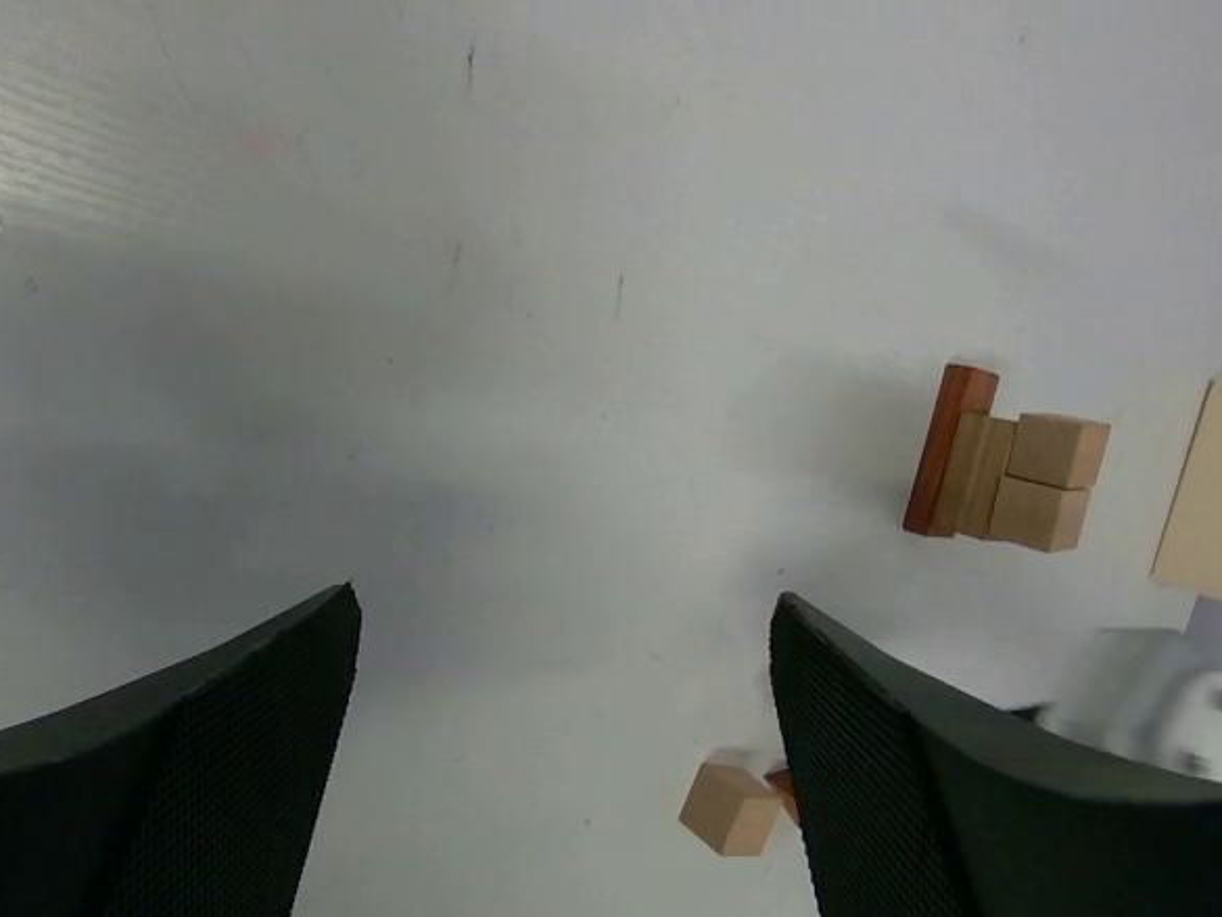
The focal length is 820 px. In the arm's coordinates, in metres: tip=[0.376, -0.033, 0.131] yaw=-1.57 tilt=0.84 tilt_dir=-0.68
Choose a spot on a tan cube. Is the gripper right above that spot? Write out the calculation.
Tan cube: pixel (730, 809)
Going straight down, the gripper lands at: (338, 476)
Gap right in the image ≈ 0.160 m
Gap up in the image ≈ -0.171 m
Image right, in the arm's axes = (cos(yaw), sin(yaw)) = (cos(-1.57), sin(-1.57)) = (0.001, -1.000)
Image up, in the arm's axes = (-sin(yaw), cos(yaw)) = (1.000, 0.001)
Move = gap right × image right + gap up × image up = 0.160 × (0.001, -1.000) + (-0.171) × (1.000, 0.001) = (-0.171, -0.160) m
New position = tip + move = (0.376, -0.033) + (-0.171, -0.160) = (0.205, -0.193) m
Length of the move = √((-0.171)² + (-0.160)²) = 0.234 m
Lined up (within 0.02 m)? 0.234 ≥ 0.02, so no
